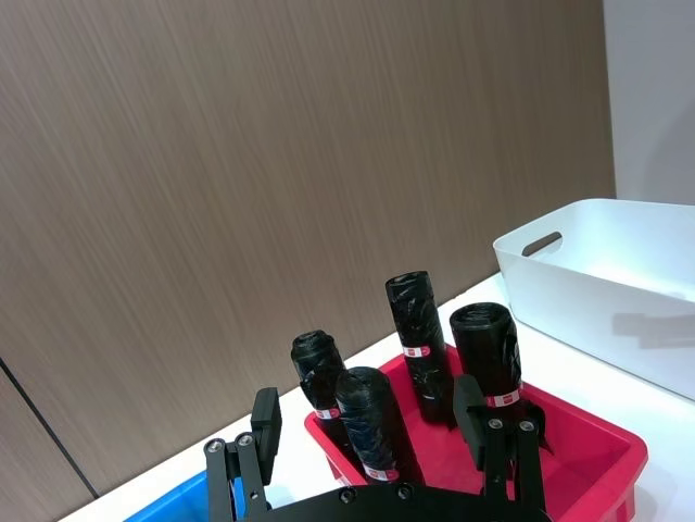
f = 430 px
Q1. Distance between the surface at x=64, y=315 and the surface at x=121, y=451 please
[millimeters] A rough figure will do.
A1. Roughly 183 mm.

Q2. Give me the depth of the surface at x=655, y=84. [millimeters] A rough figure will do.
A2. Roughly 717 mm.

Q3. Does the surface at x=64, y=315 sit beyond the 230 mm mark from the camera? Return a boolean.
A3. True

Q4. What depth does the camera see the surface at x=436, y=327 at? [millimeters] A rough figure will do.
A4. Roughly 440 mm.

Q5. How much distance separates the camera from the surface at x=286, y=140? [millimeters] A rough figure will do.
A5. Roughly 542 mm.

